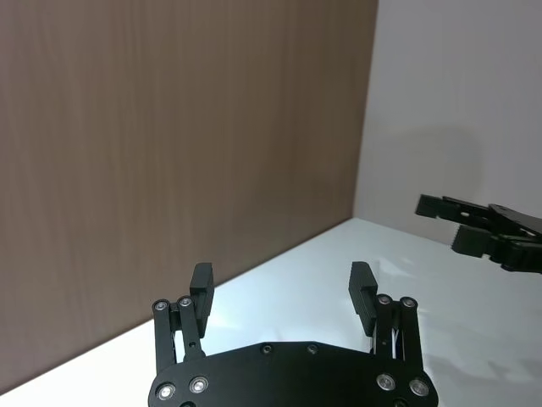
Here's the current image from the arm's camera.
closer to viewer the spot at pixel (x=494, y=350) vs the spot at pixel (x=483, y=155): The spot at pixel (x=494, y=350)
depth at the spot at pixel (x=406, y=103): 72.0 centimeters
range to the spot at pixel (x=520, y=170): 61.4 centimeters
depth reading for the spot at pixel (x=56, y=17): 30.5 centimeters
